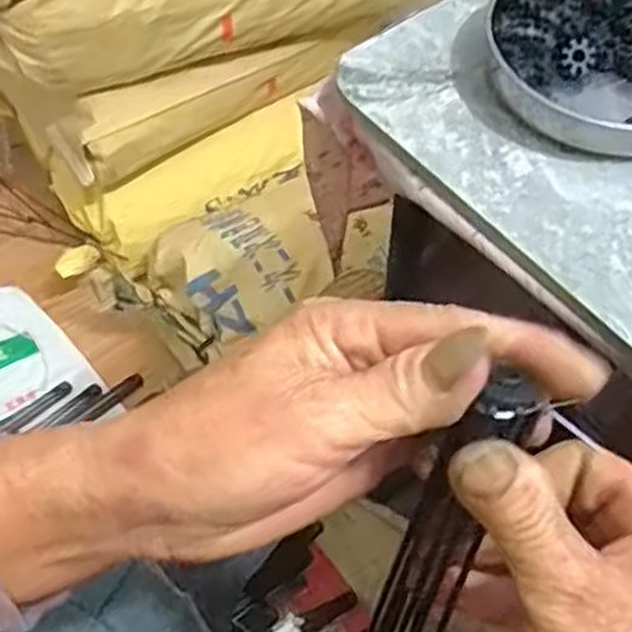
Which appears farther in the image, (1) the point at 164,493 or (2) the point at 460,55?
(2) the point at 460,55

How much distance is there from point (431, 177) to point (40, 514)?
10.80 inches

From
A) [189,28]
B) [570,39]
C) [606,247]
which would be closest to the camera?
[606,247]

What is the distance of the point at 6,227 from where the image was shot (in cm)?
145.1

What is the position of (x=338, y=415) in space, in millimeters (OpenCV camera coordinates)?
(6, 27, 217)

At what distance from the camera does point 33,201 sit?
1.492 m

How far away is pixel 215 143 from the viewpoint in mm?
1317

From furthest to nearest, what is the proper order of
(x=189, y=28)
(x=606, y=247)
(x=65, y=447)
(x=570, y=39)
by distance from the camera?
(x=189, y=28) > (x=570, y=39) > (x=606, y=247) > (x=65, y=447)

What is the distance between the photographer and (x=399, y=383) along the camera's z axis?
22.0 cm

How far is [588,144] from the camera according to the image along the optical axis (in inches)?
16.99

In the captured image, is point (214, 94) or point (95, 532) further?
point (214, 94)

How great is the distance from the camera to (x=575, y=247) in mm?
395

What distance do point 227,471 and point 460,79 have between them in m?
0.328

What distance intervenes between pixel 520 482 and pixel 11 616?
16.8 cm

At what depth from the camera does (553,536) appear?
0.709 ft

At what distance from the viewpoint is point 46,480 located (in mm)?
234

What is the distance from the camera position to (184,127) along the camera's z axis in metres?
1.225

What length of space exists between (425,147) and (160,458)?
266 millimetres

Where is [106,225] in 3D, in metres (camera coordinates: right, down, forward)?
(-0.335, -0.145, 1.284)

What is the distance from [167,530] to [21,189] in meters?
1.413

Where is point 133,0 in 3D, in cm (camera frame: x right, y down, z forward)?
(-23.5, -40.5, 105.2)

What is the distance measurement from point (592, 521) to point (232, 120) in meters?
1.154
